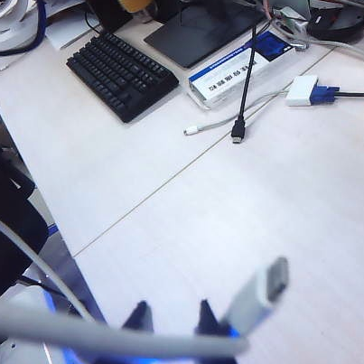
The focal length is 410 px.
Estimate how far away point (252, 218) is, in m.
0.54
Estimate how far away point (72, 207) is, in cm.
68.1
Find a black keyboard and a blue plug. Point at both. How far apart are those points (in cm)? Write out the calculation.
Black keyboard: at (122, 71), depth ≈ 87.4 cm
Blue plug: at (321, 94), depth ≈ 63.7 cm
Offset in the image plane ≈ 37.2 cm
Depth offset = 87.4 - 63.7 = 23.7 cm
Straight-line distance = √(offset in the image plane² + depth offset²) = √(37.2² + 23.7²) = 44.1 cm
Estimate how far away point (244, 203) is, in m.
0.56
